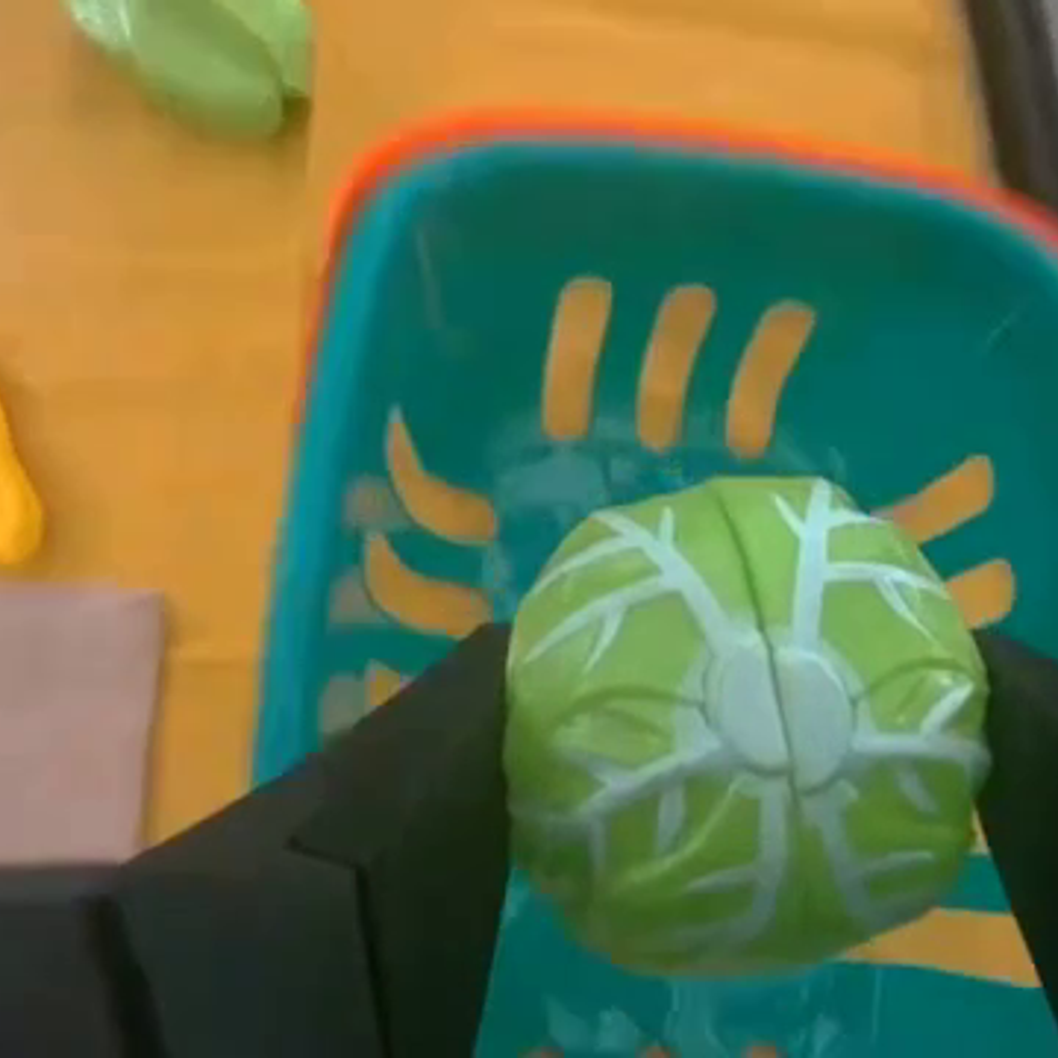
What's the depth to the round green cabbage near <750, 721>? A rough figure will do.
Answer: Roughly 3 inches.
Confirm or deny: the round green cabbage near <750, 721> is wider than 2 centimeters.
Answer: Yes
